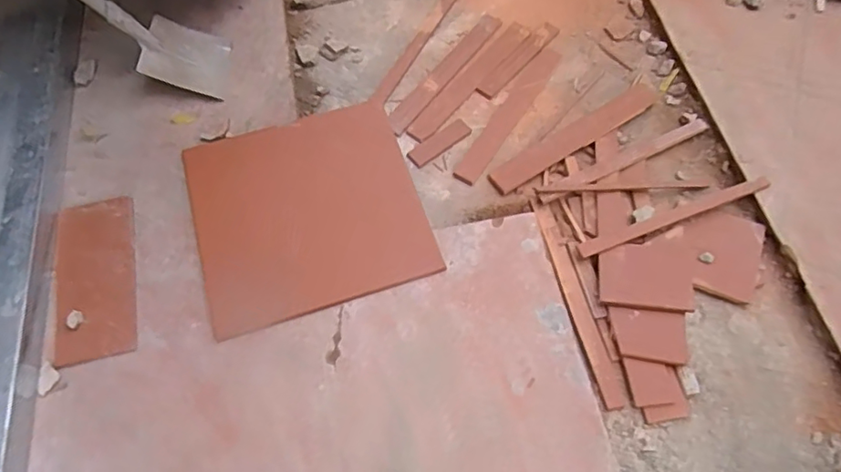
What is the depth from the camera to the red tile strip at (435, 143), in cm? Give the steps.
Edges: (411, 161), (467, 124)
True size parallel to the image plane ≈ 17.2 cm
Apparent size = √((467 - 411)² + (161 - 124)²) = 67 px
Focal length ≈ 570 px
Distance from the camera = focal length × true size / apparent size = 570 × 17.2 / 67 = 146.3 cm
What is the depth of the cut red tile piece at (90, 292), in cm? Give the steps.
Edges: (95, 202), (95, 359)
True size parallel to the image plane ≈ 33.9 cm
Apparent size = 359 - 202 = 157 px
Distance from the camera = focal length × true size / apparent size = 570 × 33.9 / 157 = 123.1 cm
